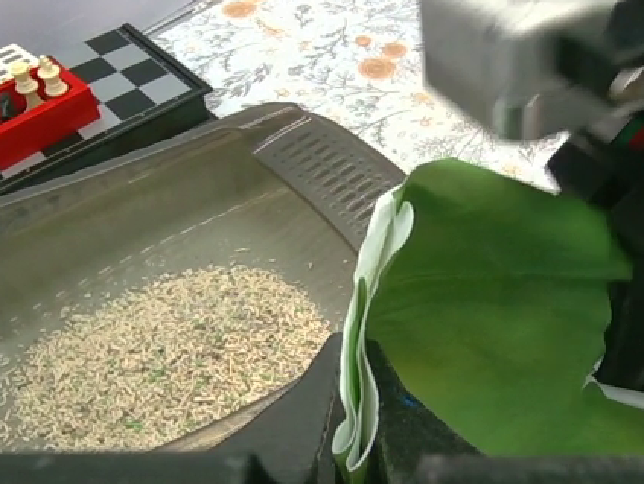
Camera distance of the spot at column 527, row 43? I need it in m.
0.098 meters
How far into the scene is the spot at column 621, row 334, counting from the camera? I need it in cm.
16.5 centimeters
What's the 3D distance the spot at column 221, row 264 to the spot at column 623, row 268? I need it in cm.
36.3 centimeters
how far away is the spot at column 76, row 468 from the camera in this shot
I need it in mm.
34 millimeters
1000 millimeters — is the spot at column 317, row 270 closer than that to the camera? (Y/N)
Y
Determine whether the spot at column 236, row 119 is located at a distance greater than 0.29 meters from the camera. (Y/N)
Y
